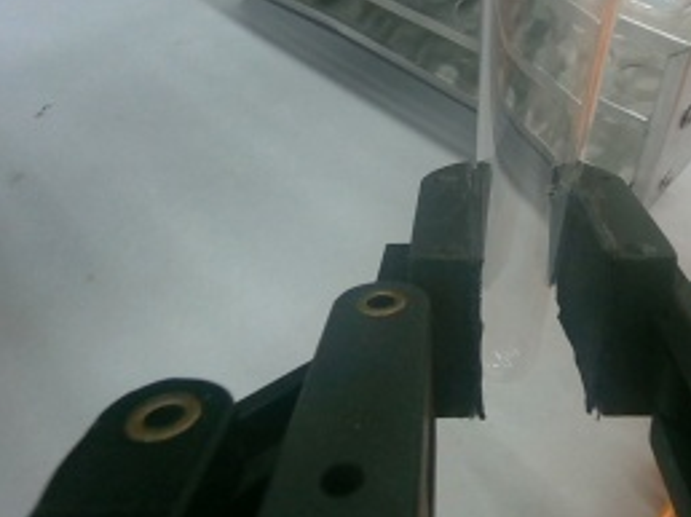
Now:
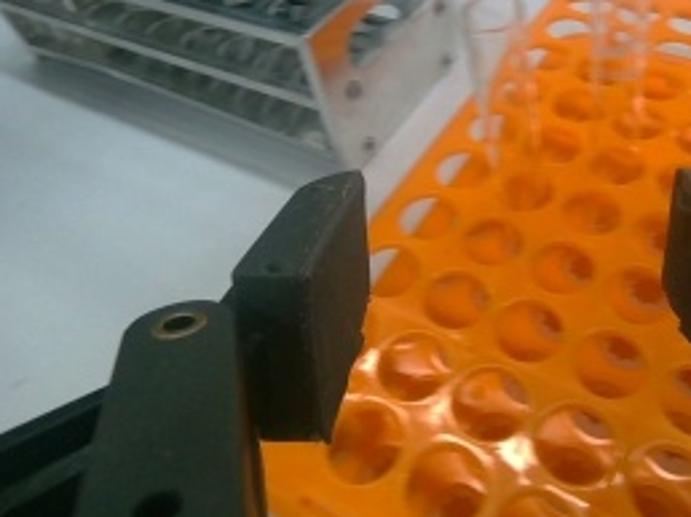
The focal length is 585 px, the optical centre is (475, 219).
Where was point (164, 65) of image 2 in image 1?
[413, 31]
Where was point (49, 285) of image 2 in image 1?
[262, 284]
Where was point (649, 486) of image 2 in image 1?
out of view
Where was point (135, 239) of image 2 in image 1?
[364, 245]
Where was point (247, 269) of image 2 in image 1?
on the gripper
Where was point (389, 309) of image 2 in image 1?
out of view
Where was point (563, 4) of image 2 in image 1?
out of view
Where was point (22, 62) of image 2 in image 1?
out of view
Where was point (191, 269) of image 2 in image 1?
hidden
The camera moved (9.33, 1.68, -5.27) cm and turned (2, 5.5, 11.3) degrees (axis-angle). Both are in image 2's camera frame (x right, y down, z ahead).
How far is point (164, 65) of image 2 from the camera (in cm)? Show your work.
Same point in image 1: (413, 31)
Lens distortion: small
With the camera's turn undone = (413, 31) rotated by (-2, -5.5, -11.3) degrees = (323, 71)
Shift in x = 323 − 164 = 159 px
Pixels from centre = 323 − 475 = -152 px
Depth = (focal length × move right − pixels from centre × move ahead) ÷ shift = (585 × 9.33 − (-152) × (-5.27)) ÷ 159 = (5458.05 − 801.04) ÷ 159 = 4657.01 ÷ 159 = 29.3 cm
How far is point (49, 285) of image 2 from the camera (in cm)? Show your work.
Same point in image 1: (262, 284)
Lens distortion: small
With the camera's turn undone = (262, 284) rotated by (-2, -5.5, -11.3) degrees = (215, 356)
Shift in x = 215 − 49 = 166 px
Pixels from centre = 215 − 475 = -260 px
Depth = (focal length × move right − pixels from centre × move ahead) ÷ shift = (585 × 9.33 − (-260) × (-5.27)) ÷ 166 = (5458.05 − 1370.2) ÷ 166 = 4087.85 ÷ 166 = 24.6 cm
